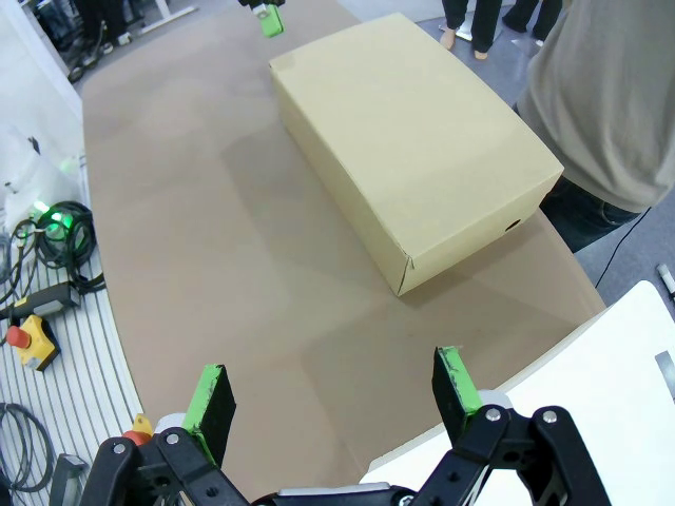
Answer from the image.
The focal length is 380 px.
Along the camera's viewing axis, the closed shoebox at 411,158 is 381 mm out.
The point at 102,38 lies at roughly 2103 mm from the camera.
From the viewpoint of this photo, the point at 110,213 is 531 mm away.
The camera sees the point at 441,63 at a depth of 433 mm.
In the real scene, the point at 455,473 and the closed shoebox at 411,158 are separated by 345 mm, point to point.
The point at 512,303 sits deeper in the scene than the point at 664,317, by 157 mm.
As for the point at 324,69 and the point at 455,473, the farther away is the point at 324,69.
